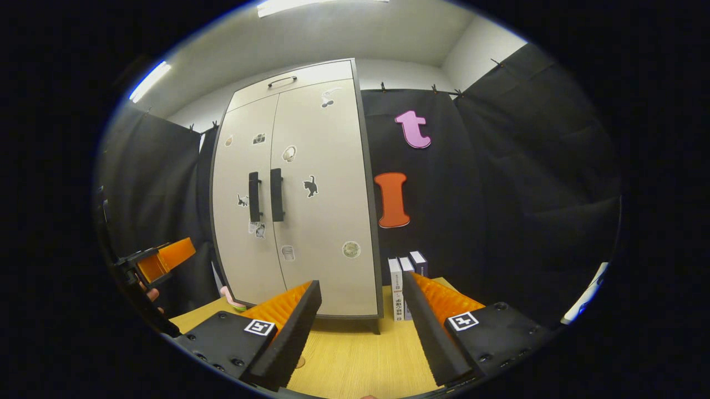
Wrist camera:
closer to camera (point (x=232, y=158) vs point (x=475, y=312)): Point (x=475, y=312)
depth order point (x=437, y=147) vs point (x=251, y=182) - farther: Point (x=437, y=147)
depth reading for point (x=427, y=239): 88.8 cm
depth reading for point (x=222, y=148): 46.4 cm
point (x=245, y=221) to point (x=475, y=312) dist: 54.4 cm
